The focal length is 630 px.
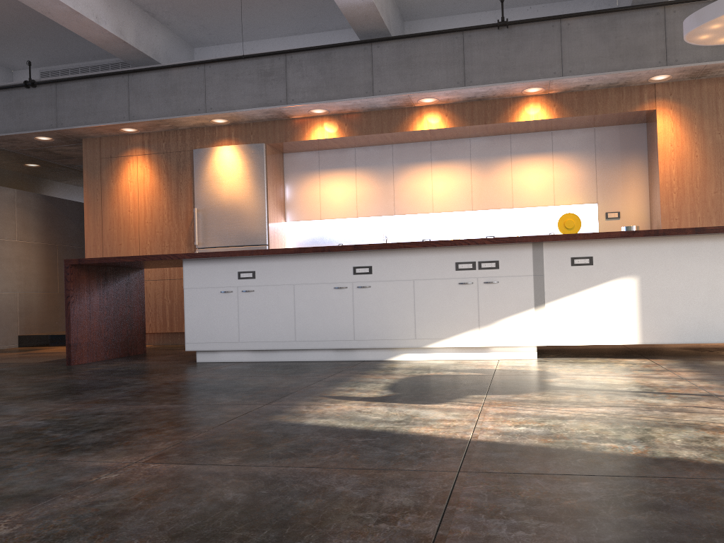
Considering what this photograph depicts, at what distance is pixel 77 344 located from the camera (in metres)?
5.72

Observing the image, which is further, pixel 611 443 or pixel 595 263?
pixel 595 263

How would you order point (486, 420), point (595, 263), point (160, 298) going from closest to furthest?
point (486, 420)
point (595, 263)
point (160, 298)

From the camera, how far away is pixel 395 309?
16.8ft

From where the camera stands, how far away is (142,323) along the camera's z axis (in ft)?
22.0

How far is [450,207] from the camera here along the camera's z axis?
771 centimetres

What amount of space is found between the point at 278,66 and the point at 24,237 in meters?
4.45

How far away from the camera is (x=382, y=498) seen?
167 centimetres

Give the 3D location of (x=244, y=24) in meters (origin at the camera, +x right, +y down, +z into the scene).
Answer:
(-1.79, -3.25, 7.80)

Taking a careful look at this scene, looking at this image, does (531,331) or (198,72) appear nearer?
(531,331)

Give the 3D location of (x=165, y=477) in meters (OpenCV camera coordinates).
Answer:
(-0.69, 0.60, 1.94)

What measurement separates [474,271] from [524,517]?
3.58 meters

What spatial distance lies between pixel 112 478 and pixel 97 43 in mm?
6516

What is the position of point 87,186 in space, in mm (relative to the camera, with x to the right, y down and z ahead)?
(-3932, -1290, 8167)

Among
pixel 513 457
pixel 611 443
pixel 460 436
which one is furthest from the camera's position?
pixel 460 436

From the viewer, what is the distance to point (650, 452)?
204cm

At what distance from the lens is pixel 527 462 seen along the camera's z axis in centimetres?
197

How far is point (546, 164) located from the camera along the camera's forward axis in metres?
7.47

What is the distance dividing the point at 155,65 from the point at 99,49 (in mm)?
1603

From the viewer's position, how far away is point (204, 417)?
2.92 metres

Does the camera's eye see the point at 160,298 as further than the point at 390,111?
Yes

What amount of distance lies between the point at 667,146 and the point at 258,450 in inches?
235

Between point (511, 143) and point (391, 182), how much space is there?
5.06 ft
